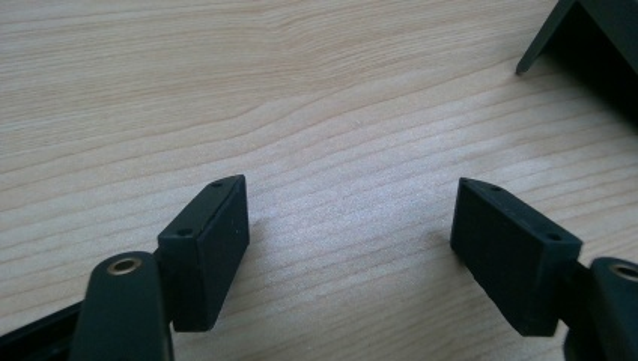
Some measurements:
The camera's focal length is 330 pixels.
**Question:** Depth reading at the point at 589,203?
**Answer:** 117 mm

**Question:** From the camera's point of view, how much farther is the point at 381,279 than the point at 542,297?
**Answer:** 41 mm

**Question:** So how much further back is the point at 33,86 than the point at 259,276, then?
**Answer:** 36 mm

**Question:** Which of these two is further from the camera: the point at 98,59, the point at 610,232?
**Answer:** The point at 98,59

**Question:** Distance, the point at 259,276 to the point at 381,279?
**Answer:** 39 mm

**Question:** Tell me how far it is between the point at 542,297 and the point at 589,203.
**Answer:** 77 mm

